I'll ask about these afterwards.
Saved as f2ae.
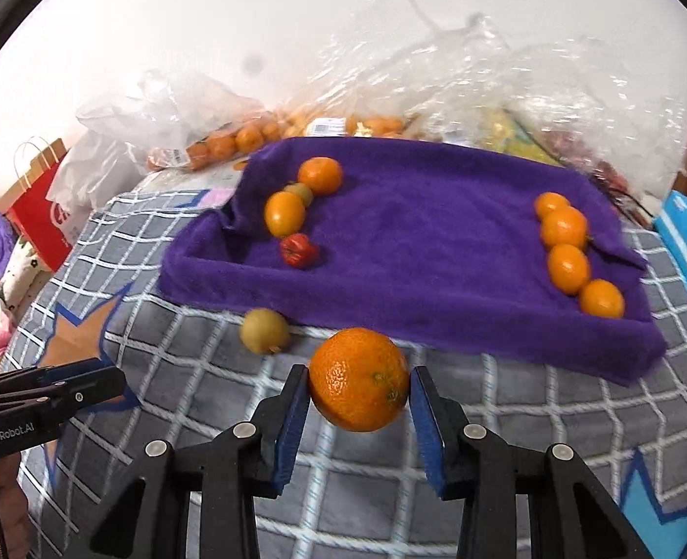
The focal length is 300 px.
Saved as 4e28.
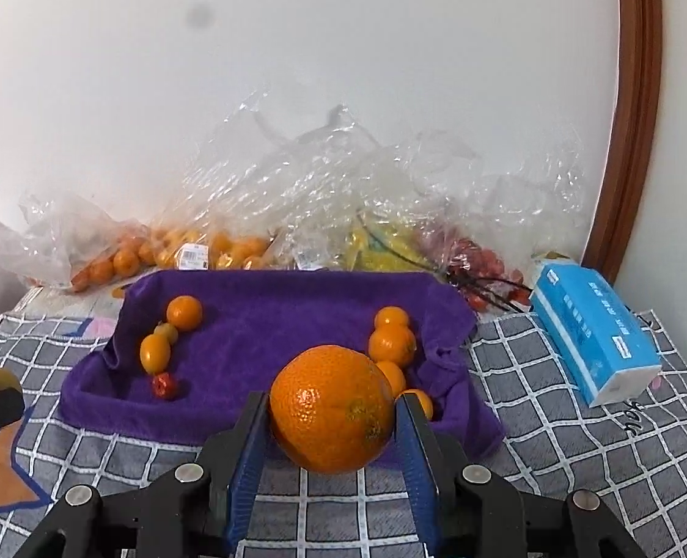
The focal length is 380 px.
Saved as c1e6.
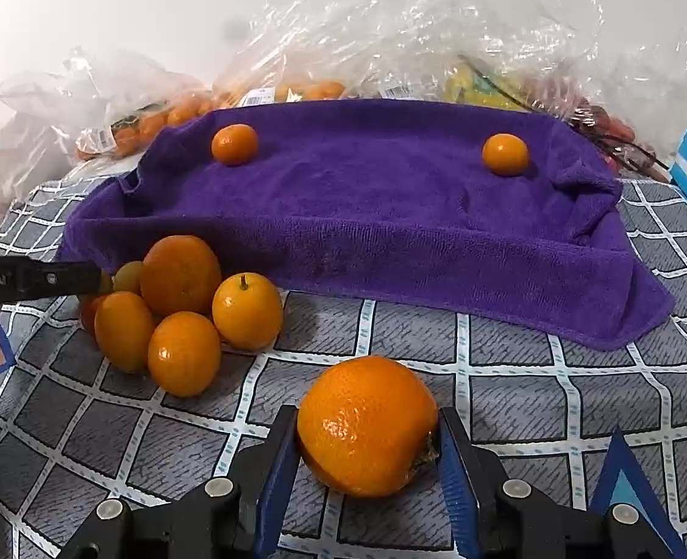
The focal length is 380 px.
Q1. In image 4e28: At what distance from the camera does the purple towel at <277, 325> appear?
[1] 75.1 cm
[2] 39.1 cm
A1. [2]

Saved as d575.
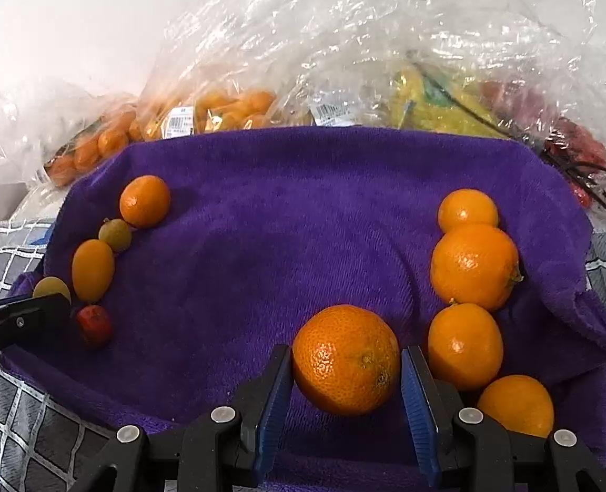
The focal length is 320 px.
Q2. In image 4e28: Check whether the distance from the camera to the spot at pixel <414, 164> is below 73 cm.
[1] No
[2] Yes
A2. [2]

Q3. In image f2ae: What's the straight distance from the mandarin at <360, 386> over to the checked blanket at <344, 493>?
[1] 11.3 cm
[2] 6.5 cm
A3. [2]

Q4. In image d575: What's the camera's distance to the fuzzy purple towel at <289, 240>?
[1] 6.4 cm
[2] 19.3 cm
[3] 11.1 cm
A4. [2]

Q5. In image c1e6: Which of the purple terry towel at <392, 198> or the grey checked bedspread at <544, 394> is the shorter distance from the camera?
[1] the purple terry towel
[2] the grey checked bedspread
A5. [2]

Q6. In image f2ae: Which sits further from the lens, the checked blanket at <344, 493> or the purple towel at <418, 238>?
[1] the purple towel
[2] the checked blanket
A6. [1]

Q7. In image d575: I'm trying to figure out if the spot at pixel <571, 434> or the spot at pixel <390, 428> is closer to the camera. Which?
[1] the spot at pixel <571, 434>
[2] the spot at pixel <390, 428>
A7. [1]

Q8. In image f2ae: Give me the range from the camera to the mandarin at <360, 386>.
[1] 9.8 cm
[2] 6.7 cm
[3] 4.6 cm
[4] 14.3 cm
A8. [1]

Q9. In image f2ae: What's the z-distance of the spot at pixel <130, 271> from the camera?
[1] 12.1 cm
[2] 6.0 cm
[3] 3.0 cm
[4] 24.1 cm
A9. [4]

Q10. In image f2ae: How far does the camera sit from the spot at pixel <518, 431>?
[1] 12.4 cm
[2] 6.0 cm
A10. [1]

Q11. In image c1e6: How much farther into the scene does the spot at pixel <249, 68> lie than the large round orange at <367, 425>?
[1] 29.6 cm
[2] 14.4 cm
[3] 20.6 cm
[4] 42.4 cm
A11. [1]

